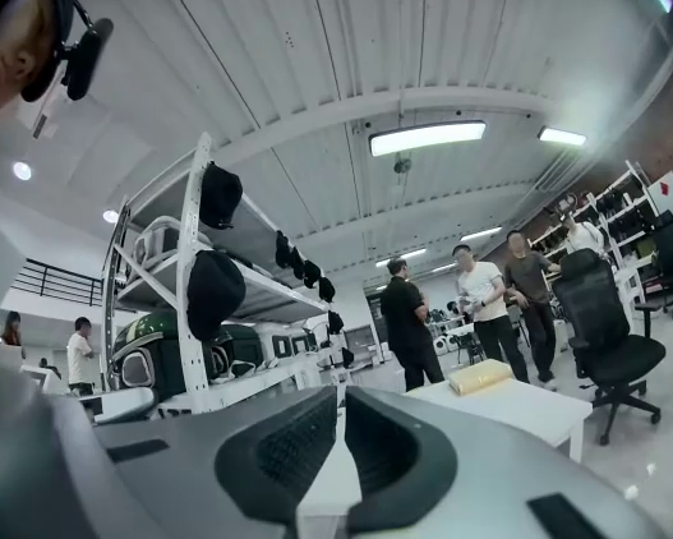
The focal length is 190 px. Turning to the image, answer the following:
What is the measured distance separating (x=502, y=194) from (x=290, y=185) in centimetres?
373.2

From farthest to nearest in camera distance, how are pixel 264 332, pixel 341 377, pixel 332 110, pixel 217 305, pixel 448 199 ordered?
pixel 448 199 > pixel 341 377 > pixel 332 110 > pixel 264 332 > pixel 217 305

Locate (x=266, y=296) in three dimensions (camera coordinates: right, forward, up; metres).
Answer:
(-0.425, 1.118, -0.161)

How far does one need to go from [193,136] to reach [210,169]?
4.228 ft

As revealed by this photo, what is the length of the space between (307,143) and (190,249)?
1.73m

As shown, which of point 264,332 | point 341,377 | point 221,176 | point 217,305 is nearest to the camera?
point 217,305

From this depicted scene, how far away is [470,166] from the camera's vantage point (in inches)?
93.87

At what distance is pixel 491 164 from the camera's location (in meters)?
2.33

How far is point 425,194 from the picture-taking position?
2.91m

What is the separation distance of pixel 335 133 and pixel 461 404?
7.164 ft

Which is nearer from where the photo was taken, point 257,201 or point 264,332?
point 264,332

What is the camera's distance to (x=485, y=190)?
2908mm

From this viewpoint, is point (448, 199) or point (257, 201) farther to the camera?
point (448, 199)

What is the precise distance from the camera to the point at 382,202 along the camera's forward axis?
2908mm

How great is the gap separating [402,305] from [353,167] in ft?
5.43

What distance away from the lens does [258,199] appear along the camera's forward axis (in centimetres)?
223.2

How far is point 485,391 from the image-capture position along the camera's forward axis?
1.576ft

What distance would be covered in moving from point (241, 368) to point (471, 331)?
299.7 centimetres

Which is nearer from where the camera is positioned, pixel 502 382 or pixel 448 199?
pixel 502 382

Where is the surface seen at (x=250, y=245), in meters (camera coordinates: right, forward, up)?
(-0.578, 1.251, 0.167)

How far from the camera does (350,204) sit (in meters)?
2.81

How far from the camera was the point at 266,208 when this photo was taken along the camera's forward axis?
2410 millimetres

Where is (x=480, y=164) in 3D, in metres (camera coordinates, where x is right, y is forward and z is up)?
(2.140, 2.338, 1.637)
